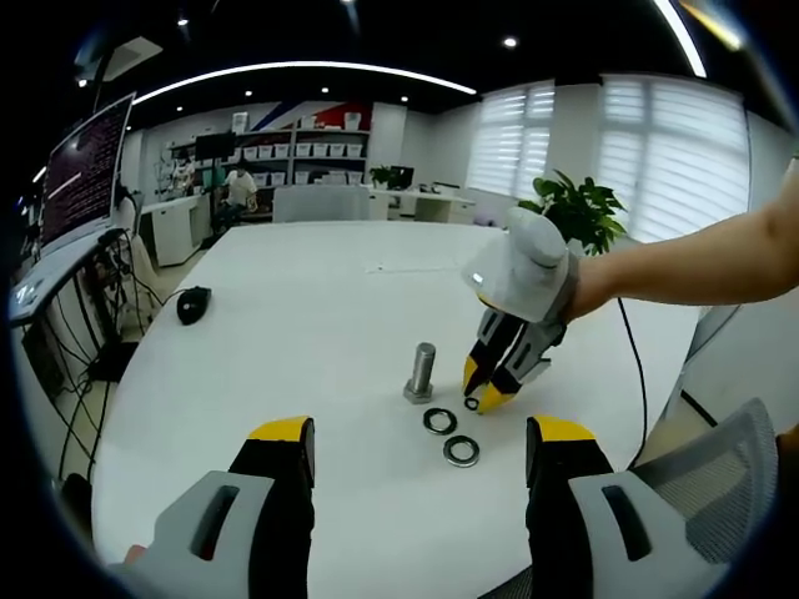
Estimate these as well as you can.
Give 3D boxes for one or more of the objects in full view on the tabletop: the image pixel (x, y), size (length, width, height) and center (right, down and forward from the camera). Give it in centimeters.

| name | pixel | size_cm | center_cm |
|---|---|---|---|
| silver metal bolt | [418, 389] | [3.0, 1.8, 6.6] | [2.2, 7.9, 25.8] |

